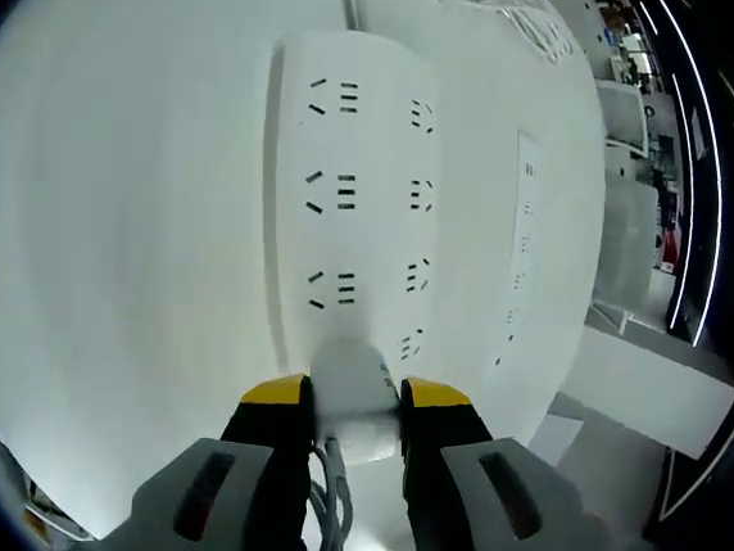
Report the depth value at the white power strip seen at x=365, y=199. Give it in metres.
Approximately 0.127 m
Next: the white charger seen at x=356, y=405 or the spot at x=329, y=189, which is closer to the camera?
The white charger seen at x=356, y=405
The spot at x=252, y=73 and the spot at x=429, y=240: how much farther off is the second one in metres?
Approximately 0.054 m
